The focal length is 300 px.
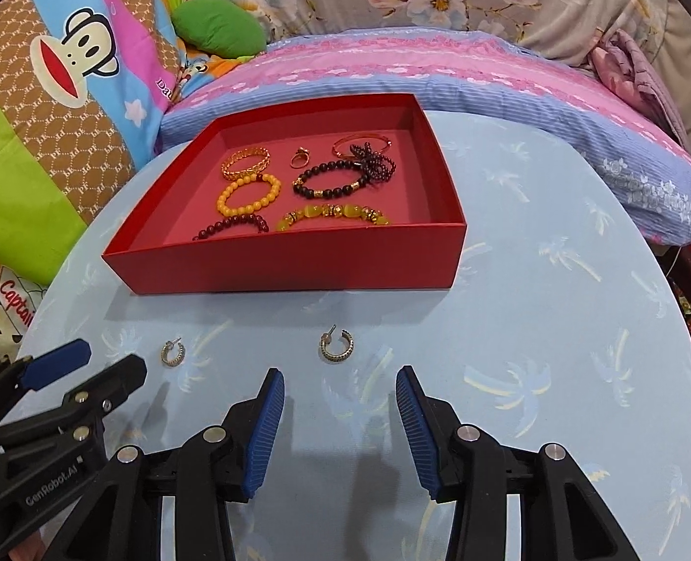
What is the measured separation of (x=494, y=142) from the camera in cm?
29.4

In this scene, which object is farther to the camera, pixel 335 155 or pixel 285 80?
pixel 285 80

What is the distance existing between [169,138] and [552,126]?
2.192 feet

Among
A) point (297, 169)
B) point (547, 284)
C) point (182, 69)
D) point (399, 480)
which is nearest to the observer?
point (399, 480)

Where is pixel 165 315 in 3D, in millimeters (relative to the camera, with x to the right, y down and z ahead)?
(-129, 23, 190)

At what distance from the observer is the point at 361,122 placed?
32.0cm

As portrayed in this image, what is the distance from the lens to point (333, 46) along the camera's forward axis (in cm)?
68.1

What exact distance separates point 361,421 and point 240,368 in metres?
0.074

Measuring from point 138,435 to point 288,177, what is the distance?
9.86 inches

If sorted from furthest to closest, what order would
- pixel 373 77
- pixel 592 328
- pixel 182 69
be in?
1. pixel 182 69
2. pixel 373 77
3. pixel 592 328

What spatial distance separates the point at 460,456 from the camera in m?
0.067

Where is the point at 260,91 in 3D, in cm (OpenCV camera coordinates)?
(-13.8, -31.8, 42.1)

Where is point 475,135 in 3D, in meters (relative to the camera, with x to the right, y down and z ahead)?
(0.153, -0.174, 0.306)

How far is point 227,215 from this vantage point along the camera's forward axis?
0.247 meters

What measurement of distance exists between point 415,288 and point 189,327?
0.147 m

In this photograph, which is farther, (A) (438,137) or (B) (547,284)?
(A) (438,137)

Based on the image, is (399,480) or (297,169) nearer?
(399,480)

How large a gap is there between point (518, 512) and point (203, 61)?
1015 mm

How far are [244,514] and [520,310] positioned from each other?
7.39 inches

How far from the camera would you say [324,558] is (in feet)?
0.302

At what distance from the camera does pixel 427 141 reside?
22.6 centimetres

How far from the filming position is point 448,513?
0.327 feet

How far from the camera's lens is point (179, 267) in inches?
6.86
